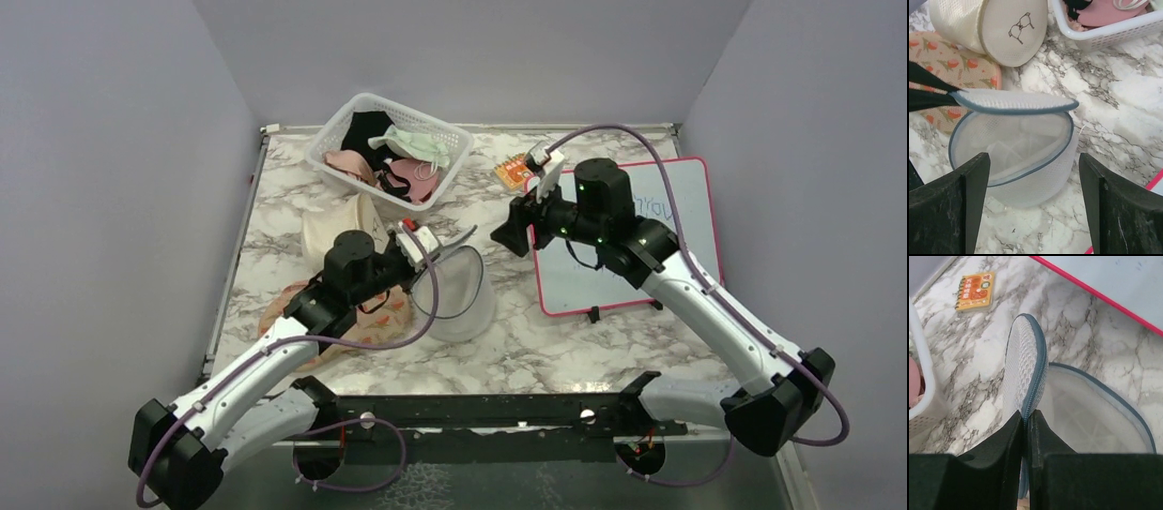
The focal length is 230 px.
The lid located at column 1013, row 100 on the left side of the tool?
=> Yes.
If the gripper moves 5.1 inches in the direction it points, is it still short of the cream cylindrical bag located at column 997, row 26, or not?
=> Yes.
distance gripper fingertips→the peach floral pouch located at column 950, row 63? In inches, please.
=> 15.8
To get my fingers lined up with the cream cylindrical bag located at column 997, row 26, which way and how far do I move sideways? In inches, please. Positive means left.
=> +2.7
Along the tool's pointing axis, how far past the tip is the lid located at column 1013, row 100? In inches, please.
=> 3.5
